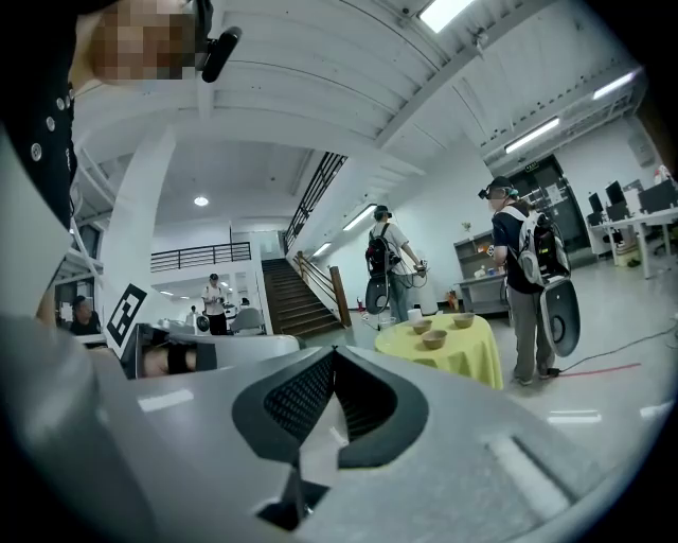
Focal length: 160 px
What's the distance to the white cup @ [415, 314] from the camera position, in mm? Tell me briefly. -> The white cup @ [415, 314] is at a depth of 875 millimeters.
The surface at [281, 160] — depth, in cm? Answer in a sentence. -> Looking through the camera, the surface at [281, 160] is about 492.2 centimeters away.
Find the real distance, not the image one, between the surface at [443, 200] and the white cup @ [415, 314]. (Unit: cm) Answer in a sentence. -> A straight line from the surface at [443, 200] to the white cup @ [415, 314] would be 236.7 centimeters long.
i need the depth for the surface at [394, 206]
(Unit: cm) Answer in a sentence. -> Seen from the camera, the surface at [394, 206] lies at a depth of 316.6 centimeters.
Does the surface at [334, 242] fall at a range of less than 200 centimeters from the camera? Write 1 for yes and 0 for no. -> 0
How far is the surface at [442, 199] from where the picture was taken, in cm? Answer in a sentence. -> The surface at [442, 199] has a depth from the camera of 227.8 centimeters.
